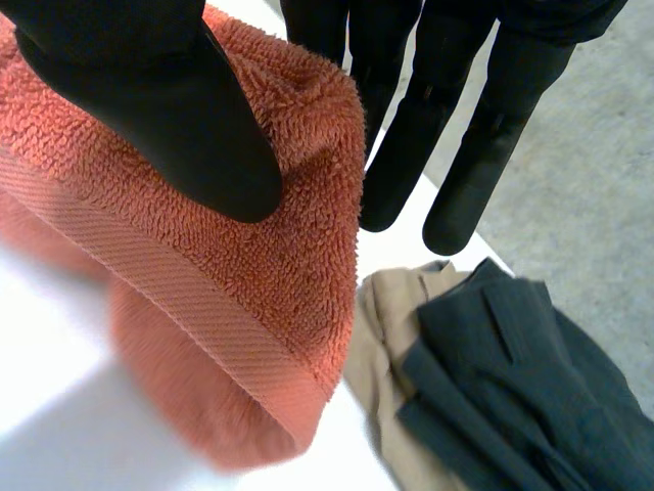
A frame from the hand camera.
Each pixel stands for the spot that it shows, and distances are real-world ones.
Operator: What is the Euclidean distance between pixel 35,392 and pixel 492,232?
Robot: 62.2 cm
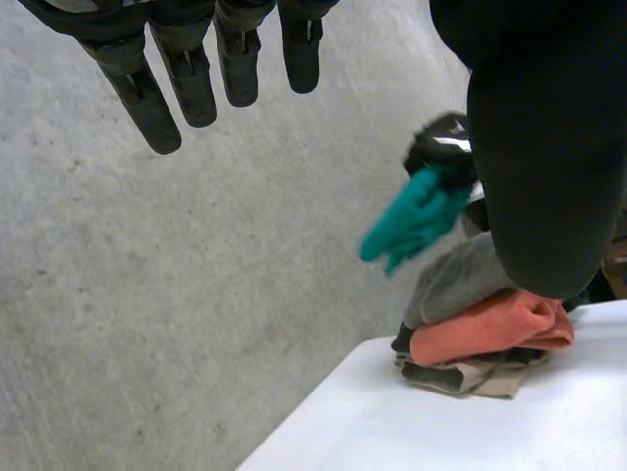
Operator: What is the Euclidean distance between the grey towel at 460,285 and pixel 377,189?
Robot: 71.6 cm
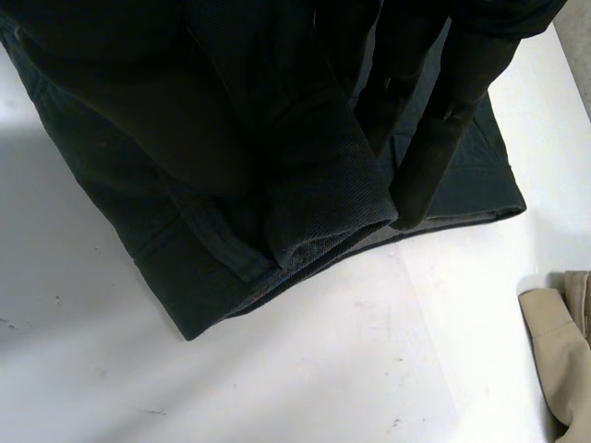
Operator: What is the Euclidean distance between pixel 301,337 and the beige trousers at 563,351?
Robot: 24.3 cm
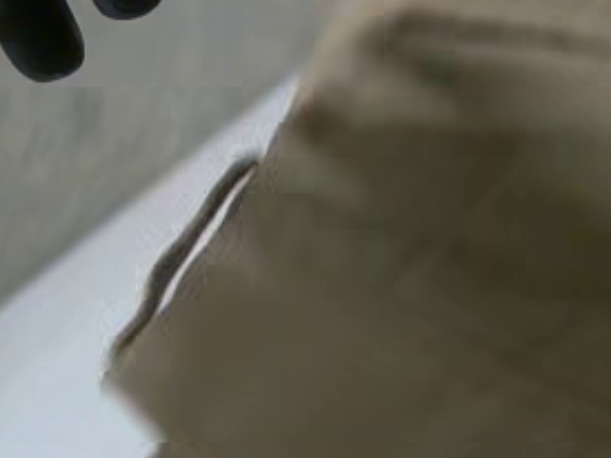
Operator: What is the Euclidean distance between pixel 196,112 and pixel 298,43?
Robot: 11.1 cm
